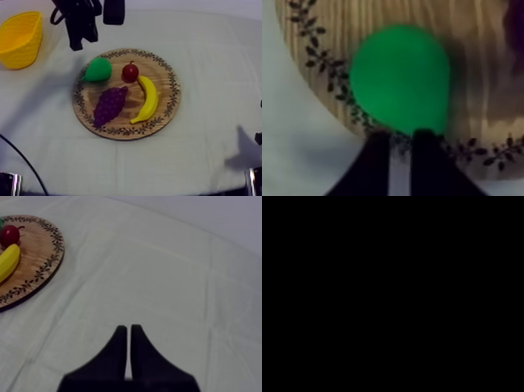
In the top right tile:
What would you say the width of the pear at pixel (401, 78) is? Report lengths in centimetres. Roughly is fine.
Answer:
Roughly 7 cm.
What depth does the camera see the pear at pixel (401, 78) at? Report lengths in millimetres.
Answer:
Around 264 mm.
